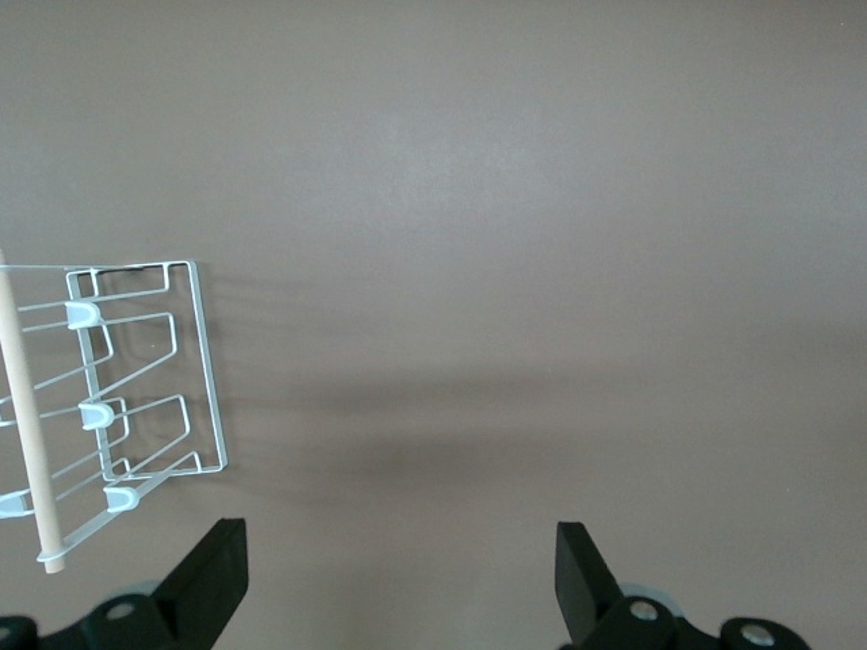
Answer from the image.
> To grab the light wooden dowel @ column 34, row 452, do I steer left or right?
Left
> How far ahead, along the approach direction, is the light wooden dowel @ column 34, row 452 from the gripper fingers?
8.7 inches
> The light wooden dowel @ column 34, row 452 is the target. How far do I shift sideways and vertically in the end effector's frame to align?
Left by 11.5 inches / down by 1.9 inches
